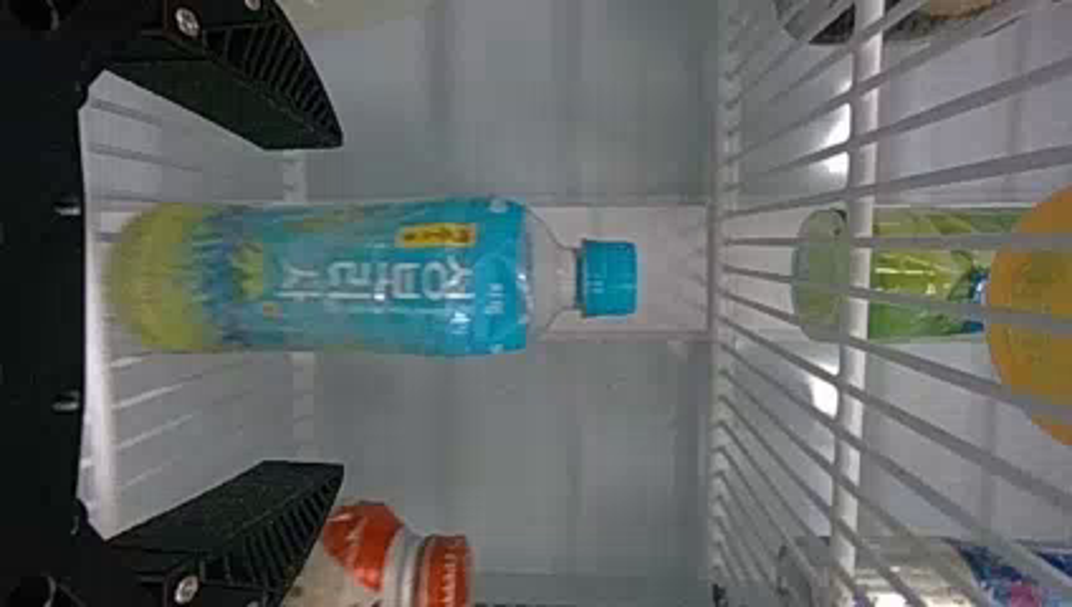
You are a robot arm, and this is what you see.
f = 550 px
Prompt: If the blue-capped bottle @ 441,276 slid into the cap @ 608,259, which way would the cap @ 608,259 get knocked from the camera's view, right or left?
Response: right

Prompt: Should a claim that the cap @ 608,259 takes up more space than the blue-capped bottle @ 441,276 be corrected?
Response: yes

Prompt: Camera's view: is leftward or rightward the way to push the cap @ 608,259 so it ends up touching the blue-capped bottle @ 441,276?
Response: leftward

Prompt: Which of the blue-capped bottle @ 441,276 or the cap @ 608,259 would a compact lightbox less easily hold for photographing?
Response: the blue-capped bottle

